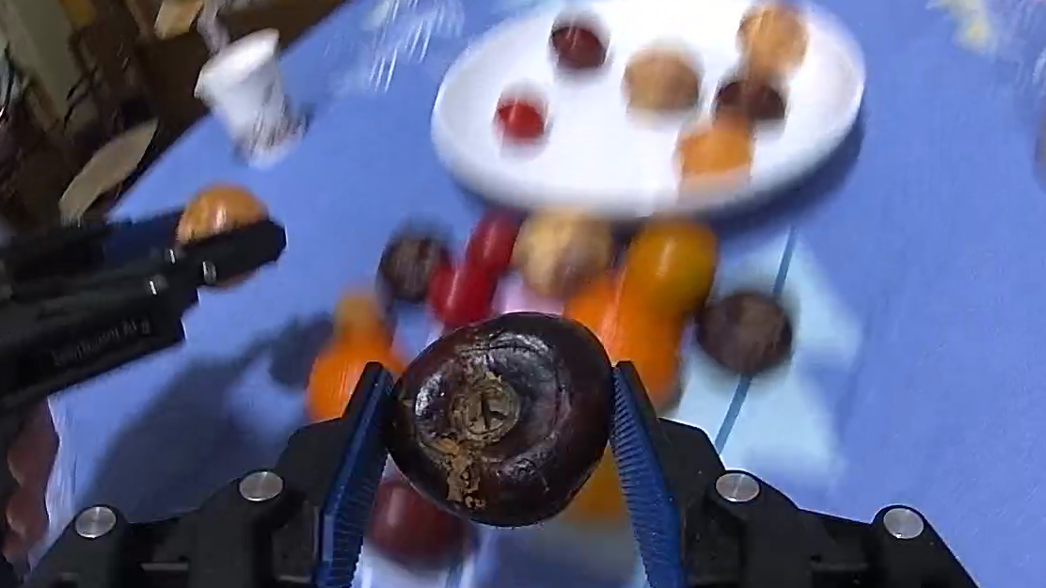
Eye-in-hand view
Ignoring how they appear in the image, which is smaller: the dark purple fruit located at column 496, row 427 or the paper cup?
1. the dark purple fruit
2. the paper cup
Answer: 1
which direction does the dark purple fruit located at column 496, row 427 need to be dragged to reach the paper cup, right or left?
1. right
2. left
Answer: 2
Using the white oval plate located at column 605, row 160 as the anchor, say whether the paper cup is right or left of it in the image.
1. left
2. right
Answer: 1
